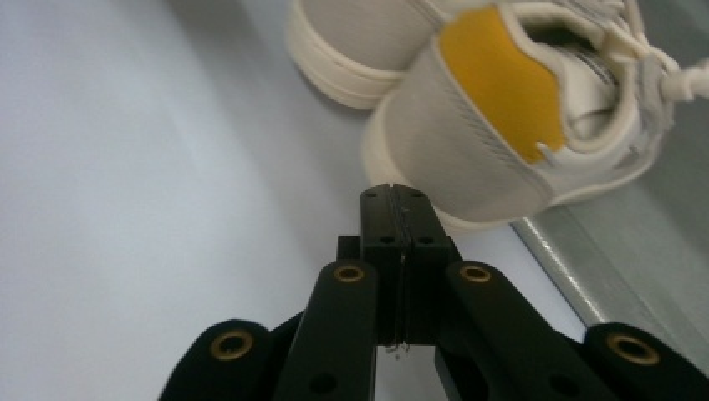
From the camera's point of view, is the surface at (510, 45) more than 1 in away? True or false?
true

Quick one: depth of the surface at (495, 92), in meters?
0.089 m

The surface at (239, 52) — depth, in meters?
0.167 m

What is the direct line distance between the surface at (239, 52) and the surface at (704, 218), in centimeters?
24.4 cm

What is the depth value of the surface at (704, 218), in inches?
7.2 in

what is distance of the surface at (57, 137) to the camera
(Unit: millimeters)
137 mm

